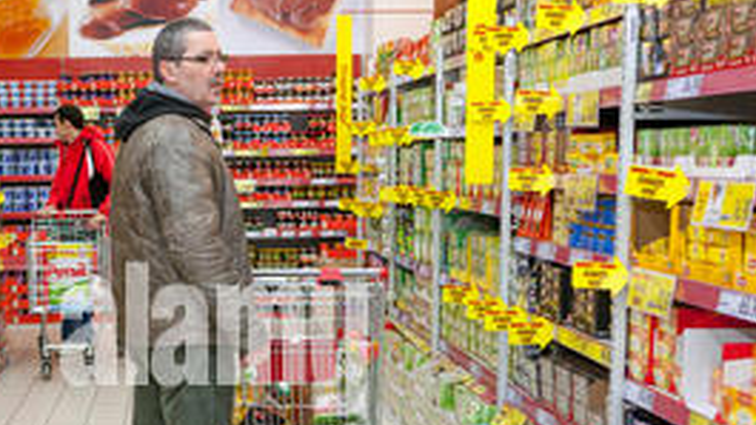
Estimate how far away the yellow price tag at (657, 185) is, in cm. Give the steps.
Endpoints: (625, 183), (690, 189)
Actual size ~ 18.7 cm
Apparent size = sqrt((690 - 625)**2 + (189 - 183)**2) = 65 px
Focal length ~ 1260 px
Distance = focal length * actual size / apparent size = 1260 * 18.7 / 65 = 362.5 cm
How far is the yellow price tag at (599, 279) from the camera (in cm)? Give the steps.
Endpoints: (571, 277), (627, 278)
Actual size ~ 17.7 cm
Apparent size = sqrt((627 - 571)**2 + (278 - 277)**2) = 56 px
Distance = focal length * actual size / apparent size = 1260 * 17.7 / 56 = 398.2 cm
